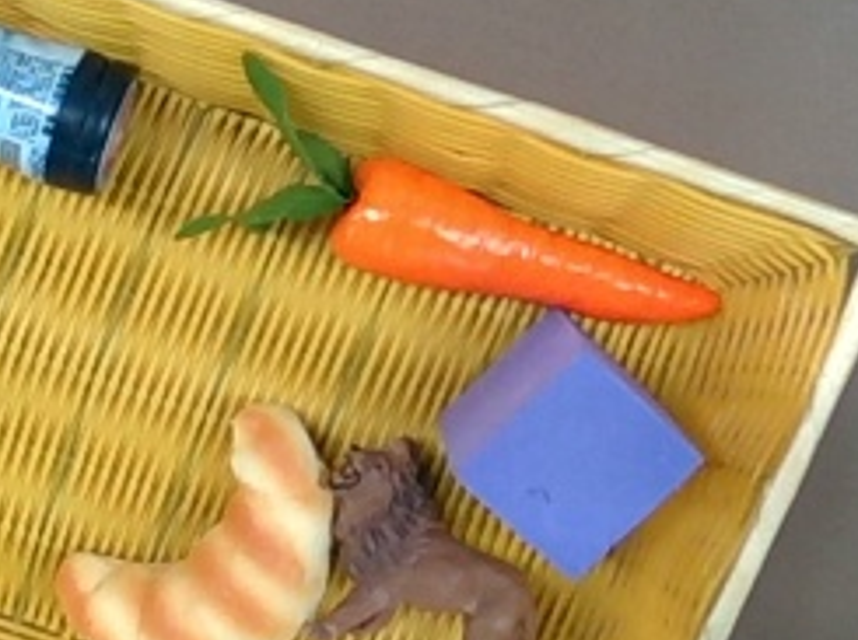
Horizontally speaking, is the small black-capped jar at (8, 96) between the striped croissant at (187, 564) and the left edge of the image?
yes
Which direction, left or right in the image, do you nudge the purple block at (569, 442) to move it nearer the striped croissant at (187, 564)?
left
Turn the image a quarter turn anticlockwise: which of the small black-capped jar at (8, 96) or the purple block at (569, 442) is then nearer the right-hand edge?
the purple block
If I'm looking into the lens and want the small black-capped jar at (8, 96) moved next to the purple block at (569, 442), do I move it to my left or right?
left
